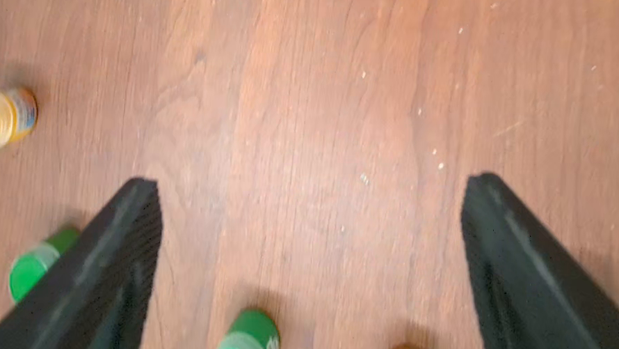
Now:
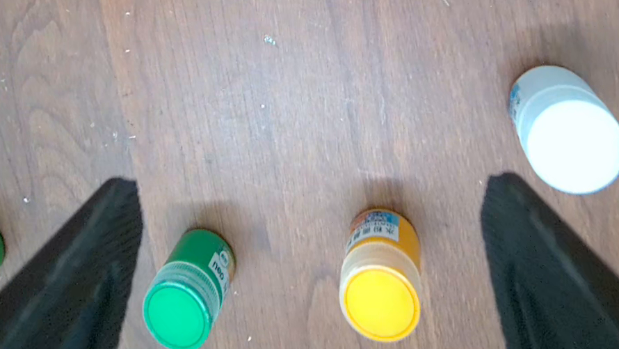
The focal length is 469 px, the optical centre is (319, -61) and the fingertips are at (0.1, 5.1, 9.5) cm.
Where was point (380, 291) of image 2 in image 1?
out of view
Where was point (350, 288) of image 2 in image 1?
out of view
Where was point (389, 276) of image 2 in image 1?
out of view
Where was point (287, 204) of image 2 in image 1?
[338, 317]
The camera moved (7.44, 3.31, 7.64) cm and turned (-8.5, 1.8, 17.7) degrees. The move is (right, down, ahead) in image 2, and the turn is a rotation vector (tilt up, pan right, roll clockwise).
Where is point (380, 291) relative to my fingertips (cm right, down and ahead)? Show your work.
In image 1: out of view, so can't triangulate
Estimated depth ≈ 18.9 cm
Right of the camera ≈ 2.5 cm
Down from the camera ≈ 13.2 cm
Offset = (right, down, depth) - fingertips = (2.5, 13.2, 18.9) - (0.1, 5.1, 9.5) = (2.4, 8.1, 9.4) cm
Between the fingers? no
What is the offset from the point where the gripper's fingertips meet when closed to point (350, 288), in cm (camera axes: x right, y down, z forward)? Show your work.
In image 1: out of view, so can't triangulate
Estimated depth ≈ 19.2 cm
Right of the camera ≈ 1.3 cm
Down from the camera ≈ 13.3 cm
Offset = (right, down, depth) - fingertips = (1.3, 13.3, 19.2) - (0.1, 5.1, 9.5) = (1.2, 8.2, 9.7) cm
Between the fingers? no
